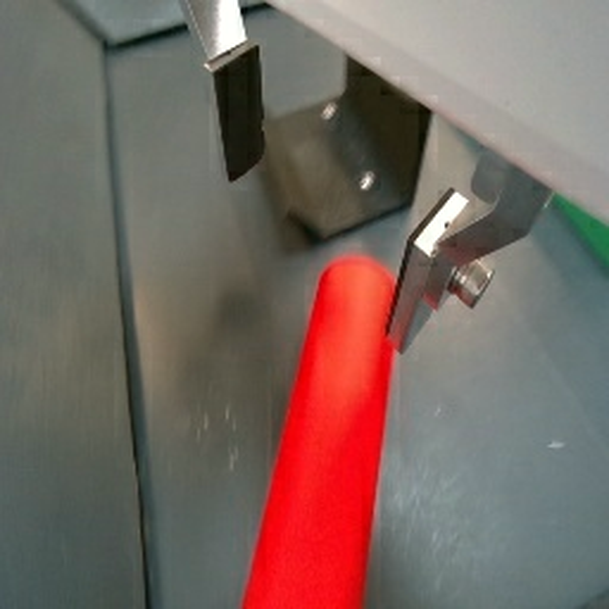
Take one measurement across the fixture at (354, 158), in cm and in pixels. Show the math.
Real size: about 11.9 cm
Endpoints: (314, 103), (393, 211)
Apparent size = sqrt((393 - 314)^2 + (211 - 103)^2) = 134 px
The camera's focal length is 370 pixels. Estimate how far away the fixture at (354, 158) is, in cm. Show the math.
Distance from the camera = focal length * real size / apparent size = 370 * 11.9 / 134 = 32.9 cm
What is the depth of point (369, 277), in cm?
20.4
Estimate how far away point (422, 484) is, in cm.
20.2
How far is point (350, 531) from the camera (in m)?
0.152
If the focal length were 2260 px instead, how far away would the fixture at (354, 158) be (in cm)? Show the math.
Distance from the camera = focal length * real size / apparent size = 2260 * 11.9 / 134 = 200.7 cm
